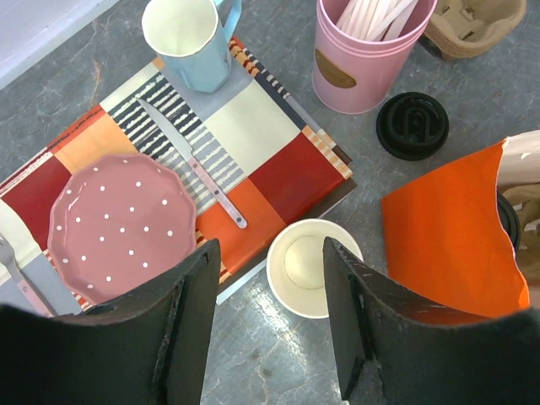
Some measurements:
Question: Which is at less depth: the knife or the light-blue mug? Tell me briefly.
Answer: The nearer one is the light-blue mug.

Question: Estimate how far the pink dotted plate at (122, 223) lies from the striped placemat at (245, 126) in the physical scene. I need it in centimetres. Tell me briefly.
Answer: Just about 20.4 cm.

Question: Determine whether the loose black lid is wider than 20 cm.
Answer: No

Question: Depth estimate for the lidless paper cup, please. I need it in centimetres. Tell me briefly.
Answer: The camera is 38.3 cm from the lidless paper cup.

